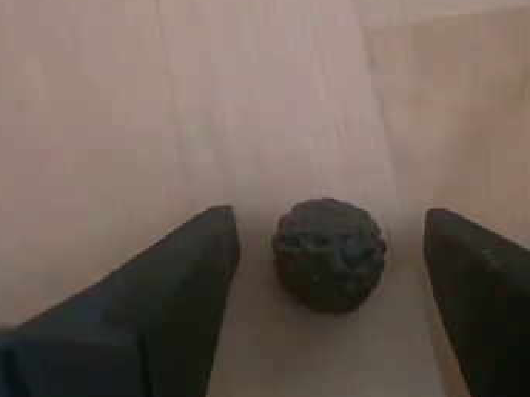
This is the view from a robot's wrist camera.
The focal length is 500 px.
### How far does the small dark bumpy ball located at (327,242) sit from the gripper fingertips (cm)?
approx 0.8 centimeters

